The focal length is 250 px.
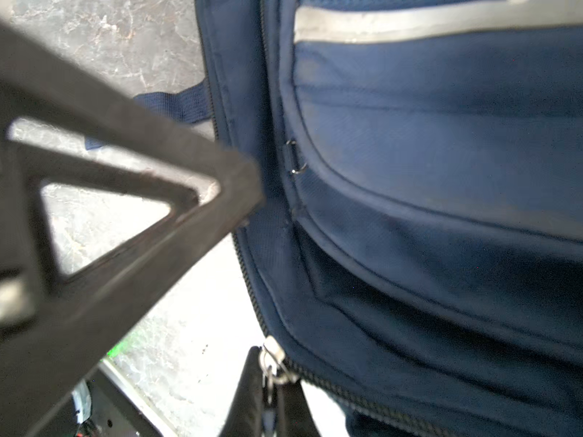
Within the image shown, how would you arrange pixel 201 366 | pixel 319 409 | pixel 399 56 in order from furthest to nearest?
pixel 201 366 > pixel 319 409 > pixel 399 56

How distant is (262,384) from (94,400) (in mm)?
215

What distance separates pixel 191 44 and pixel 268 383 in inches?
7.77

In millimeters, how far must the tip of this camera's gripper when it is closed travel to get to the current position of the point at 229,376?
98

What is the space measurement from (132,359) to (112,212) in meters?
0.115

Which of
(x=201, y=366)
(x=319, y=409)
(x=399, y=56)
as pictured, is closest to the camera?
(x=399, y=56)

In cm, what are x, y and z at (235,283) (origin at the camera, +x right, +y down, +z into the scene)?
(-4.0, 4.2, 16.5)

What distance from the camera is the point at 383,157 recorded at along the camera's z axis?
0.100 metres

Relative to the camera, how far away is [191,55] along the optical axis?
0.167 m

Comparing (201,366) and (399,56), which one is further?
(201,366)

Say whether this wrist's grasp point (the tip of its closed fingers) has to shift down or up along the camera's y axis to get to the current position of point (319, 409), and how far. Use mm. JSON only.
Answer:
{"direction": "down", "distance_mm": 60}

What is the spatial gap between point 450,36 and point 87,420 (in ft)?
1.076

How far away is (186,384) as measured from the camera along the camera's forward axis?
0.178m

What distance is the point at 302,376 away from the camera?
92 mm

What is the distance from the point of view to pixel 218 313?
0.169m

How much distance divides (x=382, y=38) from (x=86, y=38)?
23.9 centimetres

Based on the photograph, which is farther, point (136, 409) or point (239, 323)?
point (136, 409)

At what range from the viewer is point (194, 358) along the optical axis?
175 millimetres

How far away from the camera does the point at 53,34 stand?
19.9cm

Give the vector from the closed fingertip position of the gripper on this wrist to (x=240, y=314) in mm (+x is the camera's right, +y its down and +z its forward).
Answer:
(-26, 11, 70)

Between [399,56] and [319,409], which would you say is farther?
[319,409]

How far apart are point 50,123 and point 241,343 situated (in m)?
0.155

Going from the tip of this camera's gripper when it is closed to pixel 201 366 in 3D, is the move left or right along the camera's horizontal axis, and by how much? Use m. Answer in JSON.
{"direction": "left", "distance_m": 0.057}

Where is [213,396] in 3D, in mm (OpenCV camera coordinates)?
(-57, 120, 172)

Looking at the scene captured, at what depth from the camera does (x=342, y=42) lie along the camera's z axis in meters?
0.103

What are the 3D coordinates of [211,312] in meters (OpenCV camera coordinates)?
(-0.058, 0.063, 0.170)

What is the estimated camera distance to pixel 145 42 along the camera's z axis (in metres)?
0.176
